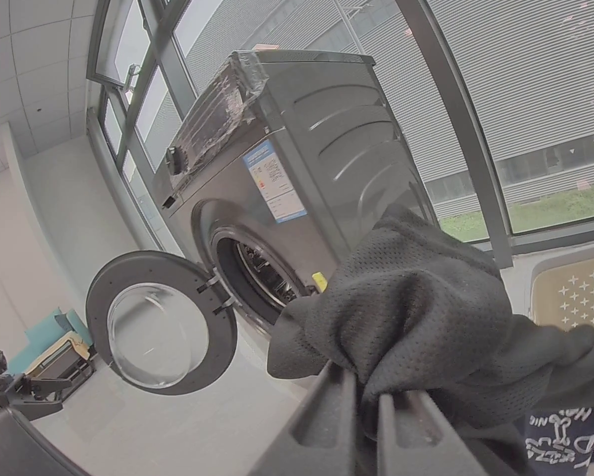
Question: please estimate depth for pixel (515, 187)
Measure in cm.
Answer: 71.9 cm

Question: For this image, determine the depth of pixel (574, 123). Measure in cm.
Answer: 47.0 cm

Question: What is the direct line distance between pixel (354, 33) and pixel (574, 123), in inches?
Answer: 34.5 in

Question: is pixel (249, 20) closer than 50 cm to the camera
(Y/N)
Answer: N

